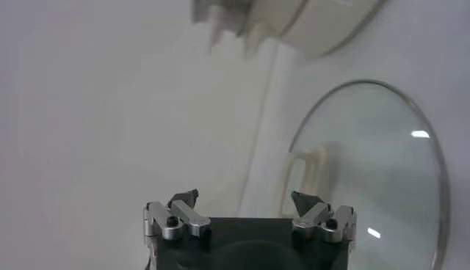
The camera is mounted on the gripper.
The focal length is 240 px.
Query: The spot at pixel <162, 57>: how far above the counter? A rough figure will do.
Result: 11 inches.
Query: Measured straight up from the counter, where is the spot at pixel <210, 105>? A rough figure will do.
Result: 5 inches.
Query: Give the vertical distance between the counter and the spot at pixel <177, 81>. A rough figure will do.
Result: 9 inches.
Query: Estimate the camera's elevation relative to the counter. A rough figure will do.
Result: 8 inches.
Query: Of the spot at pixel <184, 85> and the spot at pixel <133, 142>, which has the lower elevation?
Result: The spot at pixel <184, 85>.
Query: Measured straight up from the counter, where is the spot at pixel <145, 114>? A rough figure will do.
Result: 12 inches.
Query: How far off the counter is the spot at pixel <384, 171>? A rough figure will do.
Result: 0 inches.
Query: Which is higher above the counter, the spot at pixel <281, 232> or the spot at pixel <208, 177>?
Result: The spot at pixel <281, 232>.
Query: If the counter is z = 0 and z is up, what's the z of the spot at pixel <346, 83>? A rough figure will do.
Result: 0 inches.
